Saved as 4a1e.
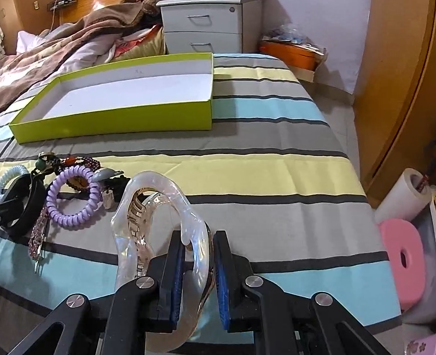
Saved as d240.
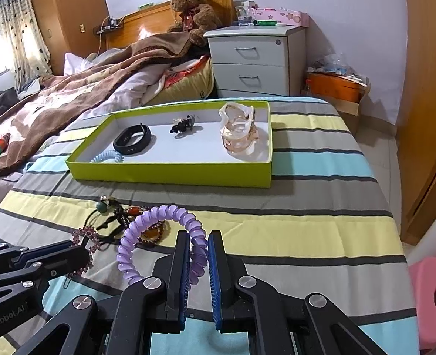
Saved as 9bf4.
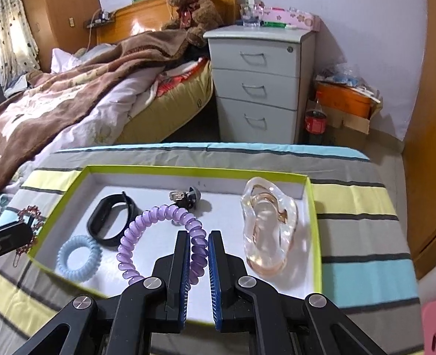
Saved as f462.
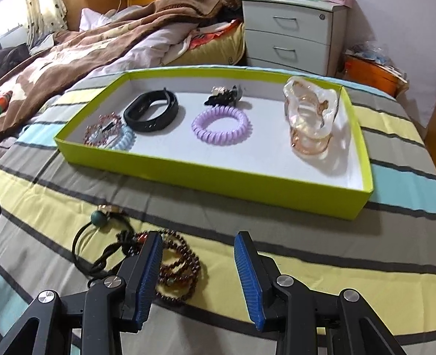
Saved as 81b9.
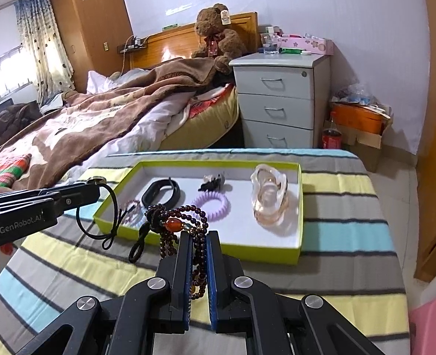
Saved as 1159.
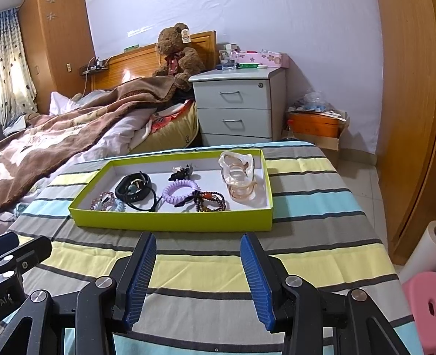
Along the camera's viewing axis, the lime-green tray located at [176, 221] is 25.9 cm out.
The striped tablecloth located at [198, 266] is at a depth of 22.5 cm.
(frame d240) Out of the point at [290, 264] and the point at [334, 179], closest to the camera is the point at [290, 264].
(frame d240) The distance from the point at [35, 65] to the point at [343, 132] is 304.8 cm.
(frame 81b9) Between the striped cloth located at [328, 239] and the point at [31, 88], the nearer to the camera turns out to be the striped cloth located at [328, 239].
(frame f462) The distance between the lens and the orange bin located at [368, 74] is 82.6 cm.
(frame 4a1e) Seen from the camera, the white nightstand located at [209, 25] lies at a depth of 84.2 cm.
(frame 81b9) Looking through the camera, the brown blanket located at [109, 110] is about 116.9 cm away.
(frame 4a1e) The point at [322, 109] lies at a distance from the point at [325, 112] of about 3.0 cm.
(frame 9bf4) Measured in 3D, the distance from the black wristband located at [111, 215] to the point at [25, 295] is 15.3 cm.
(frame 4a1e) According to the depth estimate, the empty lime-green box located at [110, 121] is 21.3 cm from the camera.
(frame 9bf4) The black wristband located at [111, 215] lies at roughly 24.5 cm from the camera.
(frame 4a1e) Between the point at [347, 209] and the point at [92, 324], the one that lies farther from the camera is the point at [347, 209].
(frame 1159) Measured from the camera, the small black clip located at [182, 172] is 35.9 cm away.
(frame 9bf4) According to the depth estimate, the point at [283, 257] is 16.5 cm from the camera.
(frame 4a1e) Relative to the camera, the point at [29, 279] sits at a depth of 11.7 cm.
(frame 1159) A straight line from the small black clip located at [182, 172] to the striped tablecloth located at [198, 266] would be 17.2 cm long.
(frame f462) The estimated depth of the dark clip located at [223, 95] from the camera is 23.2 cm.
